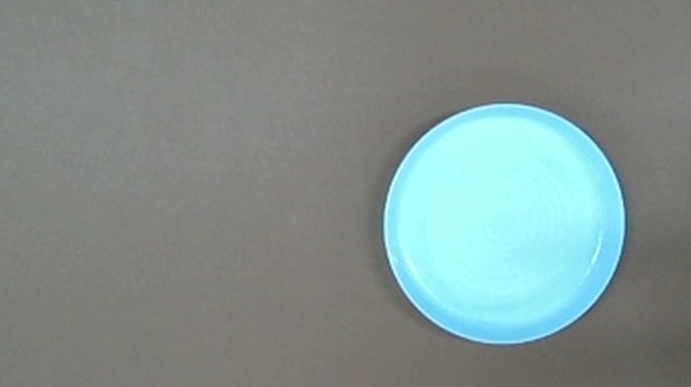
The span of the blue plate at (504, 200) from edge to edge is nineteen centimetres.
